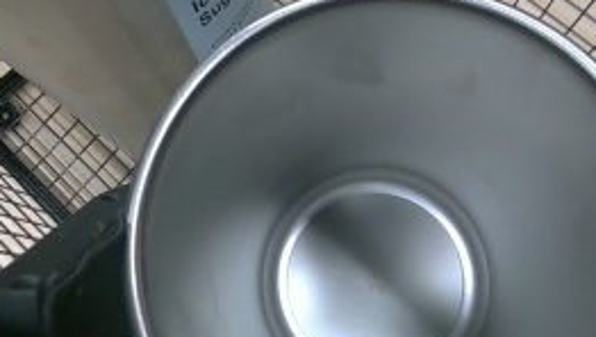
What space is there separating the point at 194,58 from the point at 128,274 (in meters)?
0.082

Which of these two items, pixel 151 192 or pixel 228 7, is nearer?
pixel 151 192

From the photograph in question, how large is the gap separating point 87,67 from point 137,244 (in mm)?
71

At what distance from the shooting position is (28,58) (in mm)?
131

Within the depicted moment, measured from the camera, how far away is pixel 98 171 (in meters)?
0.254

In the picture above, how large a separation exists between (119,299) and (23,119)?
0.225 m

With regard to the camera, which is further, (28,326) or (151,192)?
(151,192)

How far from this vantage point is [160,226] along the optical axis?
0.274 ft

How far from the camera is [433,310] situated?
0.112 metres

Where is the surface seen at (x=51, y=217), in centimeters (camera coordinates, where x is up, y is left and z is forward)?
(-2.3, 11.7, 24.8)

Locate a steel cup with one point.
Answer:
(406, 226)

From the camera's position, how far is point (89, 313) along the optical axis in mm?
68

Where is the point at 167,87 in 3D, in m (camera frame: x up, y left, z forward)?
(0.024, 0.038, 0.148)

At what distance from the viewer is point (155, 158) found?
0.081 m

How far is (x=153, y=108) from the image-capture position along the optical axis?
0.518 ft

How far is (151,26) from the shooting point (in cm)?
12.3

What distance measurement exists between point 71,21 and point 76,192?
0.156m
